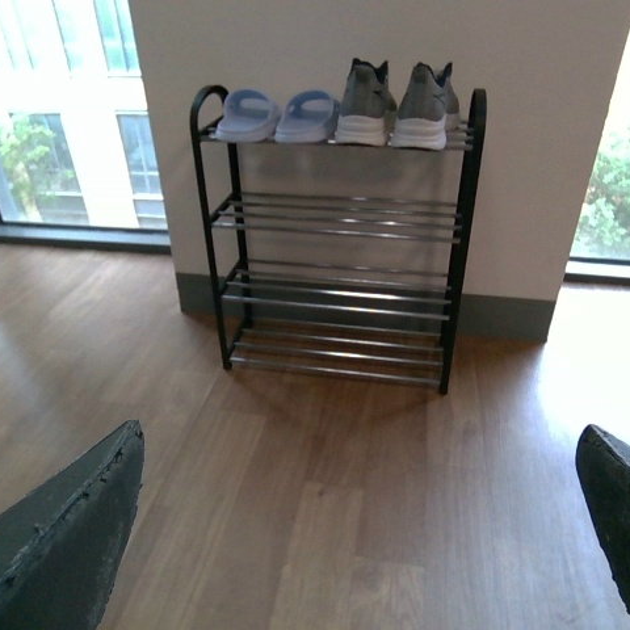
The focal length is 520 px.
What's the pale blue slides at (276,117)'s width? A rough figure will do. ~100 mm
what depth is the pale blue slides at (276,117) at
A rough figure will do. ~938 mm
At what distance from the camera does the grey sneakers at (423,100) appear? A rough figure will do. ~841 mm
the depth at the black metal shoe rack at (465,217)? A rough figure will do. ~956 mm
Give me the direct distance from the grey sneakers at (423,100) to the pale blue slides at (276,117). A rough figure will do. ~264 mm
